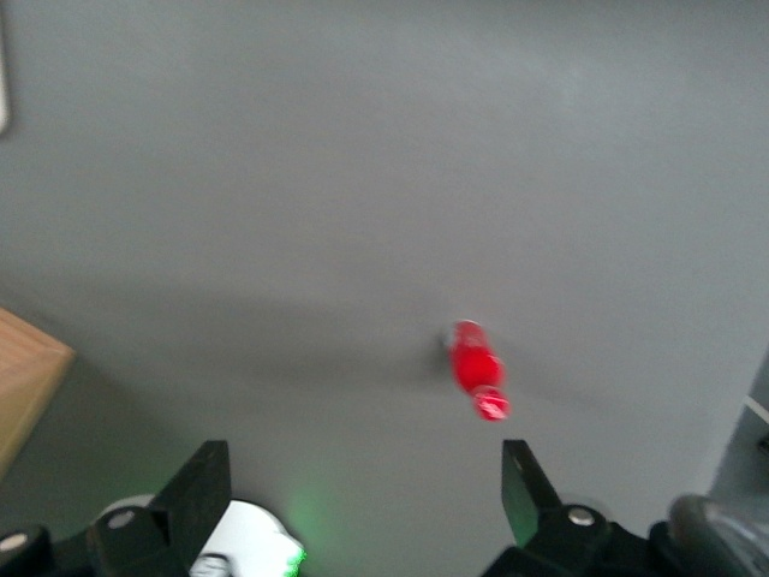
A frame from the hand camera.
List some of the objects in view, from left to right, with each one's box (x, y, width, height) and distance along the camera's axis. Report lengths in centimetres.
- wooden box: [0, 309, 74, 171], 55.2 cm
- red bottle: [448, 320, 63, 101], 48.2 cm

